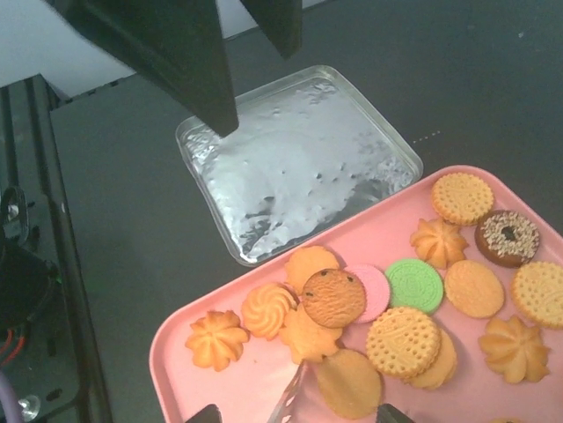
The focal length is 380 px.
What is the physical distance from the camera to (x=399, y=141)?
1.152ft

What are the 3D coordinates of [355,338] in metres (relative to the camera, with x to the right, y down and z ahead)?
(0.052, 0.089, 0.264)

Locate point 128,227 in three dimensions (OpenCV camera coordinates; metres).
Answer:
(-0.136, 0.015, 0.343)

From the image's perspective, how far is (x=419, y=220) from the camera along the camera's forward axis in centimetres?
30.5

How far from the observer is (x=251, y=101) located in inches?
16.18

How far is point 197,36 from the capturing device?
0.449ft

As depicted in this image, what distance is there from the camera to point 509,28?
0.433 meters

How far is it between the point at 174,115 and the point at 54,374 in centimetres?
26.9

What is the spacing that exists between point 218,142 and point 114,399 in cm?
23.9

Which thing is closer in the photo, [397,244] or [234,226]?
[397,244]

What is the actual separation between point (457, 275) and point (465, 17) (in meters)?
0.349

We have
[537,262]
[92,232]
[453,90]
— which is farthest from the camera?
[453,90]

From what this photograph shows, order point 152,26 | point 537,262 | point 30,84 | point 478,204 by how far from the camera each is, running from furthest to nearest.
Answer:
1. point 30,84
2. point 478,204
3. point 537,262
4. point 152,26

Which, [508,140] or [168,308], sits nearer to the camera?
[168,308]

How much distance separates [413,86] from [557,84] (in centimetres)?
14.3

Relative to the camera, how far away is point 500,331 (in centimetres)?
24.7

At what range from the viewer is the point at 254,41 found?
1.558ft

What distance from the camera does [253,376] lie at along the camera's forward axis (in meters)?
0.261

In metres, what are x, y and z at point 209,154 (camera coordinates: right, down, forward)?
(-0.070, -0.056, 0.377)

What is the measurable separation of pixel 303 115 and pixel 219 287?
0.651ft

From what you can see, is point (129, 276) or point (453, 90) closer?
point (129, 276)

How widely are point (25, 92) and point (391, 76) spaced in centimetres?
43.7

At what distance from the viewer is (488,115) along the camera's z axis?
0.365 meters
